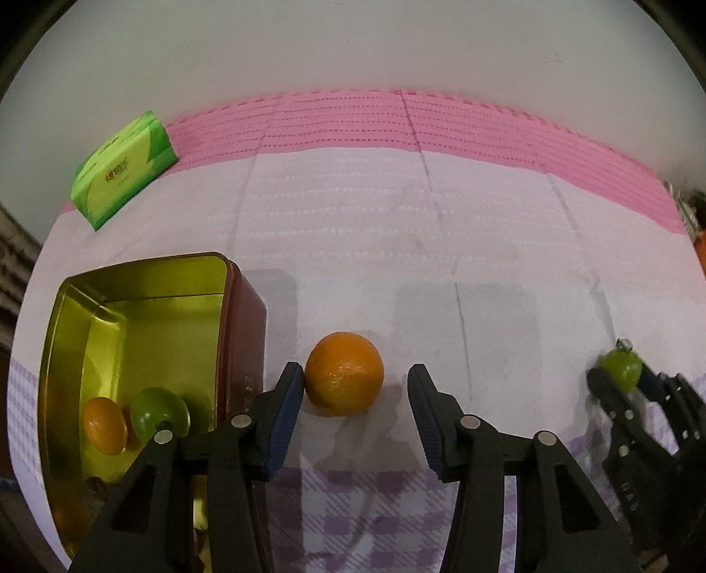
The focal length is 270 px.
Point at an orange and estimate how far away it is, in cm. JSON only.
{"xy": [344, 373], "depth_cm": 11.0}
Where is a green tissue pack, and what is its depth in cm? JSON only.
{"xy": [143, 161], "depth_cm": 19.7}
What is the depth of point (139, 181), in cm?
20.8
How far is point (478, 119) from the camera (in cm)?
25.3
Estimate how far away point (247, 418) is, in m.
0.07
